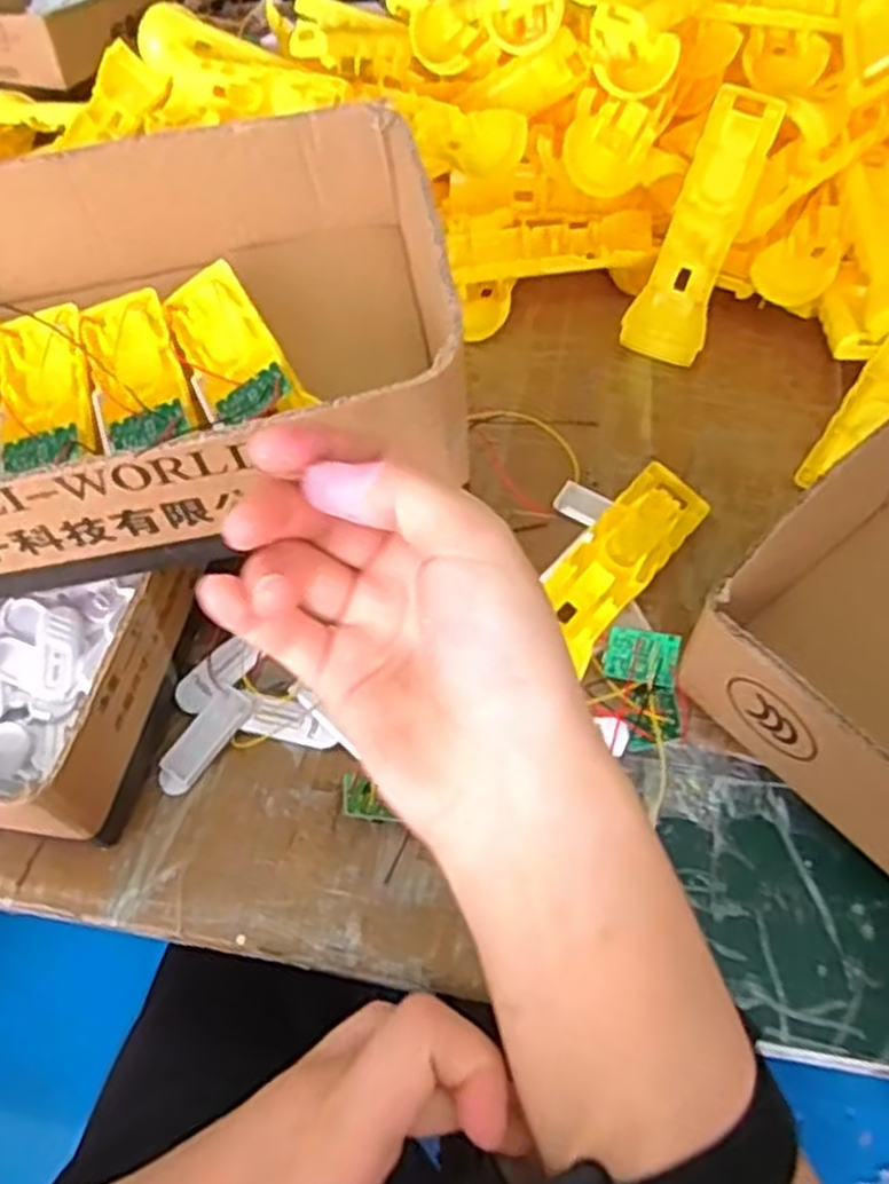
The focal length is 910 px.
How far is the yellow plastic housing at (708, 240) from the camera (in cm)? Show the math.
Edges: (748, 89), (652, 359)
True size ≈ 18.2 cm
Apparent size = sqrt((748 - 652)^2 + (359 - 89)^2) = 287 px
Depth = focal length * true size / apparent size = 910 * 18.2 / 287 = 57.7 cm
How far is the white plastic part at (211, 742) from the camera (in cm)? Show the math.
Edges: (244, 692), (163, 792)
True size ≈ 6.4 cm
Apparent size = sqrt((244 - 163)^2 + (792 - 692)^2) = 129 px
Depth = focal length * true size / apparent size = 910 * 6.4 / 129 = 45.1 cm
